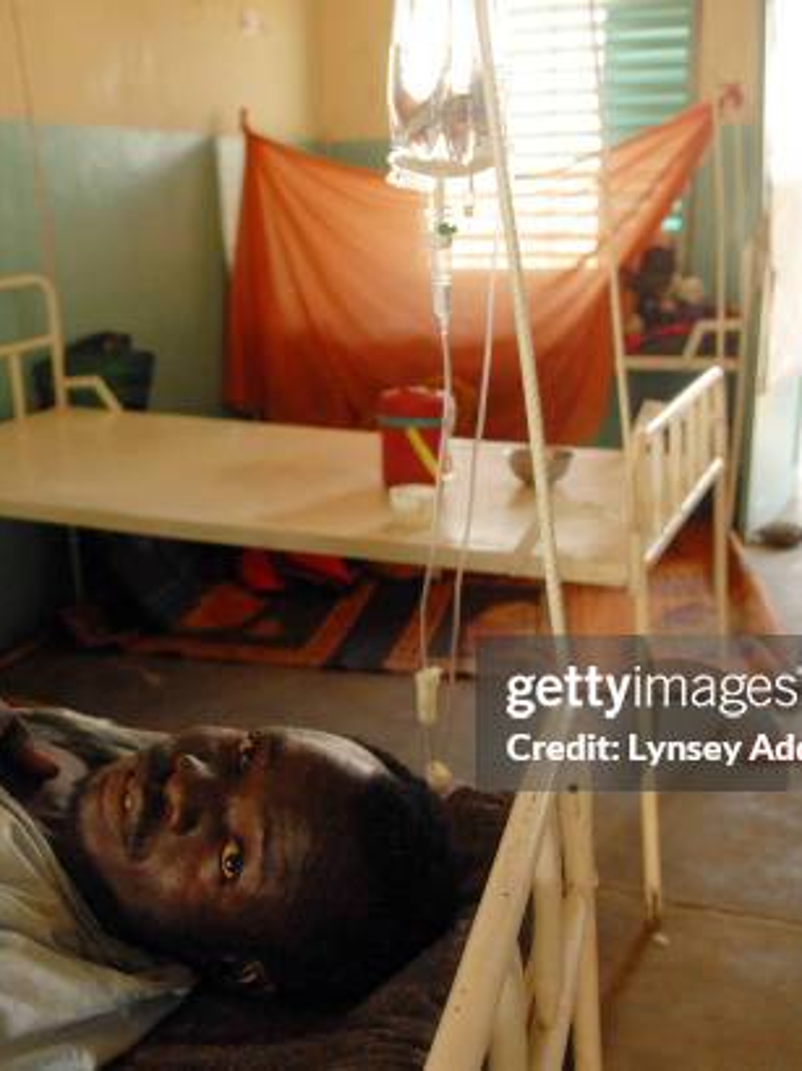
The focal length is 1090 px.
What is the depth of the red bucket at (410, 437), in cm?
226.0
